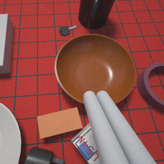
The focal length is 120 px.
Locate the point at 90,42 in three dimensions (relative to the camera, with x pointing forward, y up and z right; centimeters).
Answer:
(26.1, 8.5, 1.5)

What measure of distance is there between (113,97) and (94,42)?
4.74 inches

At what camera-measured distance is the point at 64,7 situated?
32.3cm

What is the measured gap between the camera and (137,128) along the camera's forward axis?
23.6 centimetres

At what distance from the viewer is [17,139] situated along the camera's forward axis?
0.18 metres

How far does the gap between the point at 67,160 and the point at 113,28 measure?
1.012ft

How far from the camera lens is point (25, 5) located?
0.31 meters

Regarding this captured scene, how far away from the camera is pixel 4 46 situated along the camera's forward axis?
0.22 metres

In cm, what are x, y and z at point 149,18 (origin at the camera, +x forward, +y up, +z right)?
(34.7, 16.7, 17.4)

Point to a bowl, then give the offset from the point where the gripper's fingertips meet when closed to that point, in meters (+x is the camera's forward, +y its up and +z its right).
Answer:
[95,67], offset (0.135, 0.047, 0.013)

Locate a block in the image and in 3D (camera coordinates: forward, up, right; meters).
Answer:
[59, 122], at (0.195, -0.067, -0.039)

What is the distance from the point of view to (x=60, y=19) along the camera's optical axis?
30.6cm

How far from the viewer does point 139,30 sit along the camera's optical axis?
1.074 feet

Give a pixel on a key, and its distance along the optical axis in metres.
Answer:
(65,30), 0.291 metres

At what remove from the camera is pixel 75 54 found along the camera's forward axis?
259 millimetres

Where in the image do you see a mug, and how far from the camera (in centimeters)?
(100, 14), 27.1 centimeters
